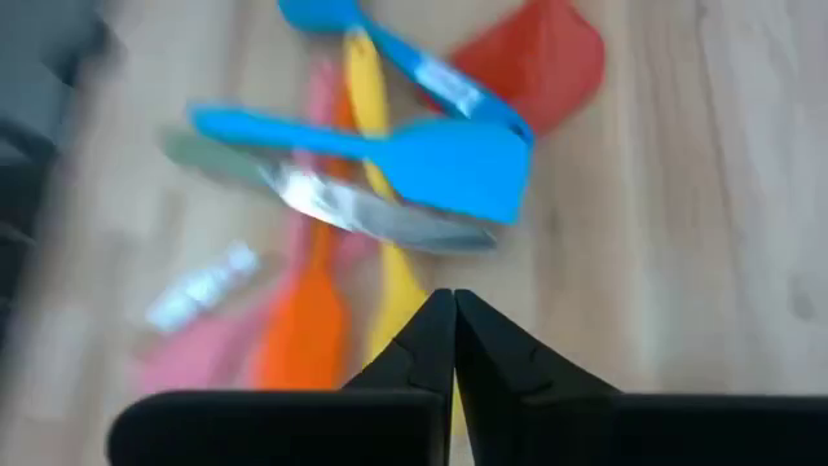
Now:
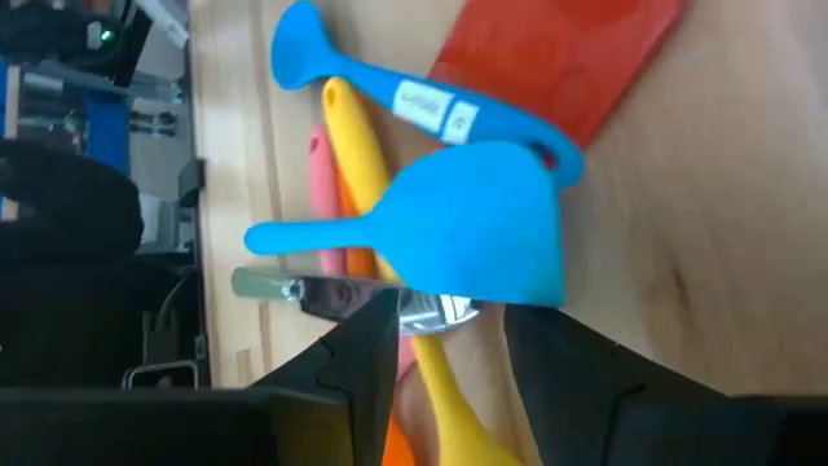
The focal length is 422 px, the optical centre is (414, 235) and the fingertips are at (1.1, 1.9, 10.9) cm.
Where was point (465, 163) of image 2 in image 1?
[473, 133]
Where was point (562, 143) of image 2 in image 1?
[531, 132]
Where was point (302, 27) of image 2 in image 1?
out of view
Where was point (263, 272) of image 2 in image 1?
[222, 148]
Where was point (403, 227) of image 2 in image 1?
[413, 157]
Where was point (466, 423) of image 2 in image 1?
[414, 284]
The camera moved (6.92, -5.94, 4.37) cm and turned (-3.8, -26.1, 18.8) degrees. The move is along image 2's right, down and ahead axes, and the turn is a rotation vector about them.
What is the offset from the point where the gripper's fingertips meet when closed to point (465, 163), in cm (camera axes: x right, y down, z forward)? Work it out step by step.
In image 1: (473, 133)
Lens distortion: small
Corrected for the turn = (473, 133) rotated by (3.8, 26.1, -18.8) degrees = (646, 31)
Shift in x = 646 - 465 = 181 px
Pixels from centre = 646 - 414 = 232 px
Depth = (focal length * move right - pixels from centre * move ahead) / shift = (422 * 6.92 - 232 * 4.37) / 181 = (2920.24 - 1013.84) / 181 = 1906.4 / 181 = 10.5 cm
Right of the camera = (x - centre x) * depth / focal length = (465 - 414) * 10.5 / 422 = 1.3 cm
Down from the camera = (y - centre y) * depth / focal length = (163 - 235) * 10.5 / 422 = -1.8 cm
From the fingertips = (right, down, depth) - fingertips = (1.3, -1.8, 10.5) - (1.1, 1.9, 10.9) = (0.2, -3.7, -0.4) cm
Between the fingers? no
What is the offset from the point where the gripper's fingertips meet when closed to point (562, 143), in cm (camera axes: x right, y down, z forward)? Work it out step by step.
In image 1: (531, 132)
Lens distortion: small
Corrected for the turn = (531, 132) rotated by (3.8, 26.1, -18.8) degrees = (727, -9)
Shift in x = 727 - 562 = 165 px
Pixels from centre = 727 - 414 = 313 px
Depth = (focal length * move right - pixels from centre * move ahead) / shift = (422 * 6.92 - 313 * 4.37) / 165 = (2920.24 - 1367.81) / 165 = 1552.43 / 165 = 9.4 cm
Right of the camera = (x - centre x) * depth / focal length = (562 - 414) * 9.4 / 422 = 3.3 cm
Down from the camera = (y - centre y) * depth / focal length = (143 - 235) * 9.4 / 422 = -2.0 cm
From the fingertips = (right, down, depth) - fingertips = (3.3, -2.0, 9.4) - (1.1, 1.9, 10.9) = (2.2, -3.9, -1.5) cm
Between the fingers? no
